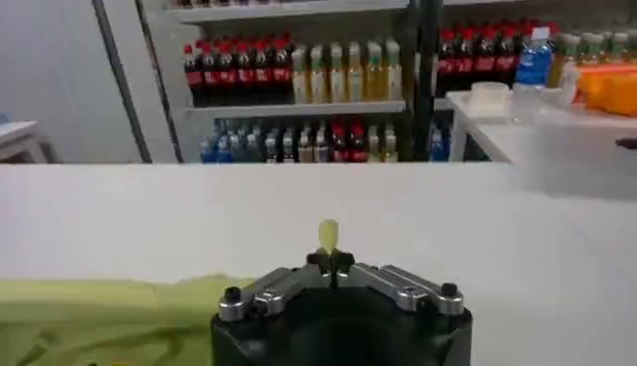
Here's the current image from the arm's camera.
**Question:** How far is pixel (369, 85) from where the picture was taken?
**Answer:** Its depth is about 126.4 cm.

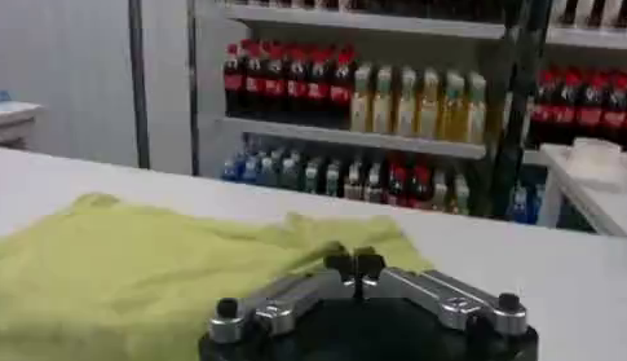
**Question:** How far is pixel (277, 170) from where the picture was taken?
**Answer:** Its depth is about 147.2 cm.

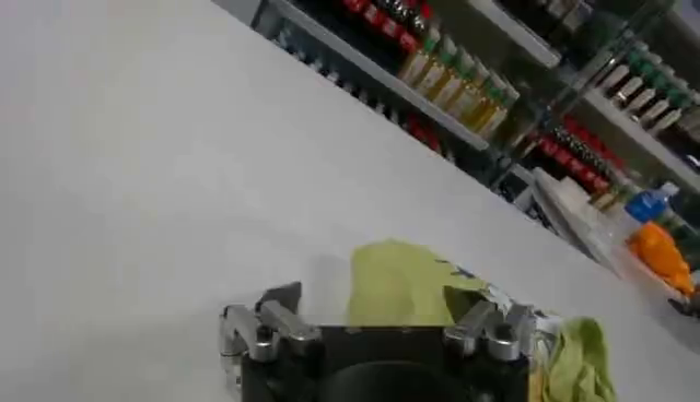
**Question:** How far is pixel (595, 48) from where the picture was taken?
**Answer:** Its depth is about 111.8 cm.

